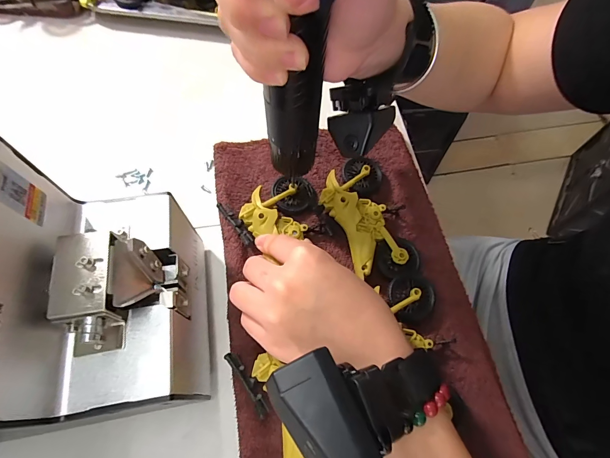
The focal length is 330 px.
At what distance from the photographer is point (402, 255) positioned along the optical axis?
0.27 metres

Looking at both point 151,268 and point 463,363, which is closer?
point 151,268

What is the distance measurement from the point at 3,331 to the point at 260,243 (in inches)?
6.03

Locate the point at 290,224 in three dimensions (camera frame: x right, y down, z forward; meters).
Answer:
(-0.011, -0.003, 0.281)

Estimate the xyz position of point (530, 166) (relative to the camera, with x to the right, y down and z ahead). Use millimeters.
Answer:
(853, -232, 1219)

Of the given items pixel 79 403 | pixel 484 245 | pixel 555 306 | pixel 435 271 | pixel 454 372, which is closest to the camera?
pixel 79 403

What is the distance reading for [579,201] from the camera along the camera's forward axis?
1.04m

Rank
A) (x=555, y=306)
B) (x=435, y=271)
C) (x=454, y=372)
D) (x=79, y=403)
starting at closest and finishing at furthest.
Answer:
1. (x=79, y=403)
2. (x=454, y=372)
3. (x=435, y=271)
4. (x=555, y=306)

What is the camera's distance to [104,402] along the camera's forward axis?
0.545ft

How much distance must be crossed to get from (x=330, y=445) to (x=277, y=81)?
17.5 cm

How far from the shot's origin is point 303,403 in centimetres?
14.6

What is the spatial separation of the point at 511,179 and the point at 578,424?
117.4 centimetres

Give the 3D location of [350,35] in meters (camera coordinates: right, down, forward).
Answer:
(0.024, -0.097, 0.176)

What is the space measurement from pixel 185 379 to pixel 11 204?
0.430 ft

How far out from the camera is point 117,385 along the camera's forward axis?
0.17 m

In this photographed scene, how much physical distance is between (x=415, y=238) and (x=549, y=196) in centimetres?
127.5

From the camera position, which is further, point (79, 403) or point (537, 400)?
point (537, 400)

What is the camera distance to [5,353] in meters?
0.16

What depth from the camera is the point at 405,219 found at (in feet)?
0.98

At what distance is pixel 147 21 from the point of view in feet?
1.34

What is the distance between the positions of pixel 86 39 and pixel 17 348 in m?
0.39

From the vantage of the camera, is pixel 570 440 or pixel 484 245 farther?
pixel 484 245

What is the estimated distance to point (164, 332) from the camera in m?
0.18
